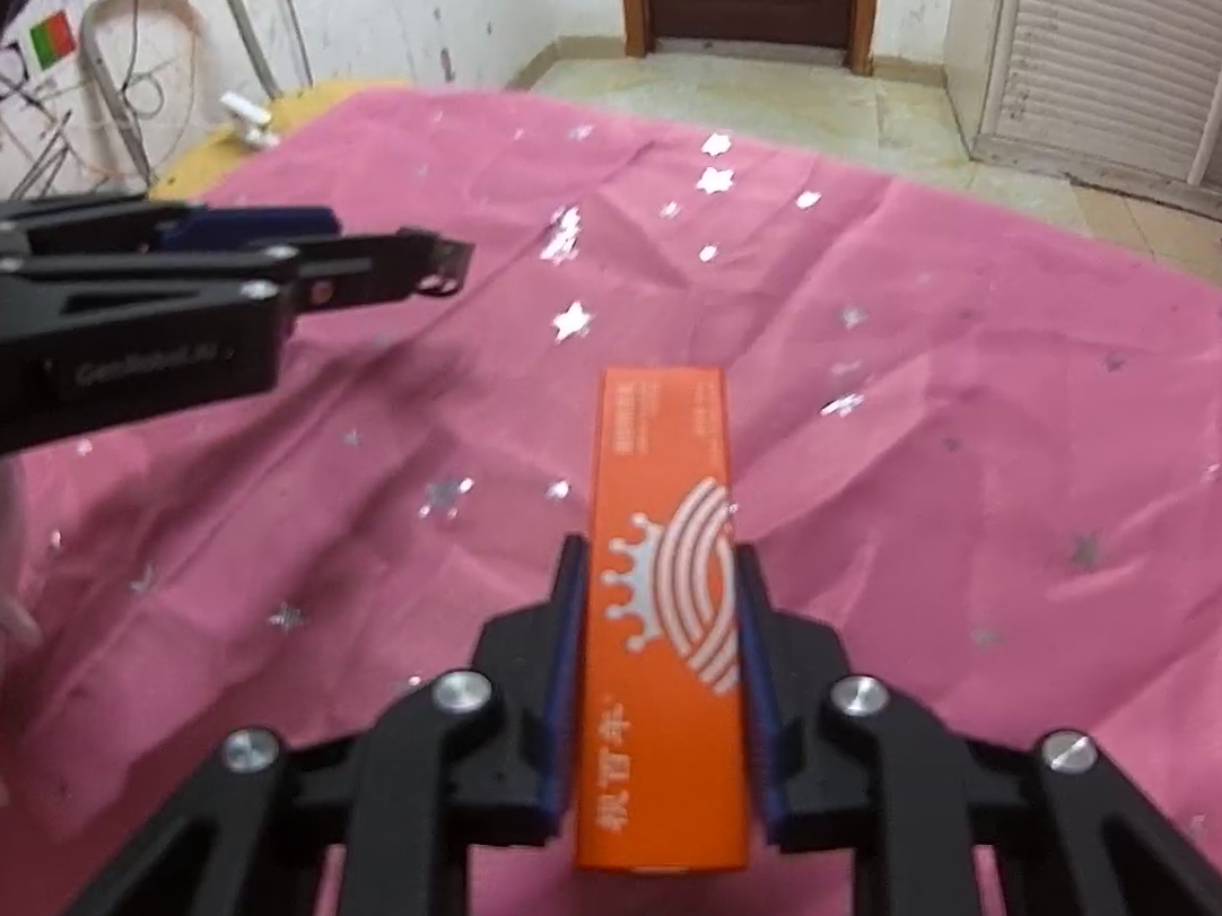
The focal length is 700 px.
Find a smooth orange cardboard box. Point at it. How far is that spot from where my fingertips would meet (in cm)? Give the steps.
Where the fingertips would meet: at (663, 593), depth ≈ 12.9 cm
Smooth orange cardboard box: at (665, 782), depth ≈ 8.2 cm
Ahead = object depth - fingertip depth = 8.2 - 12.9 = -4.7 cm
Right of the fingertips ≈ 0.0 cm
Down from the fingertips ≈ 1.4 cm
Distance = sqrt(ahead^2 + right^2 + down^2) = sqrt((-4.7)^2 + 0.0^2 + 1.4^2) = 4.9 cm
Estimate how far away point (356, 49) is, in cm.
132.4
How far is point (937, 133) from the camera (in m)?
1.89
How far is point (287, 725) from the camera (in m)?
0.13
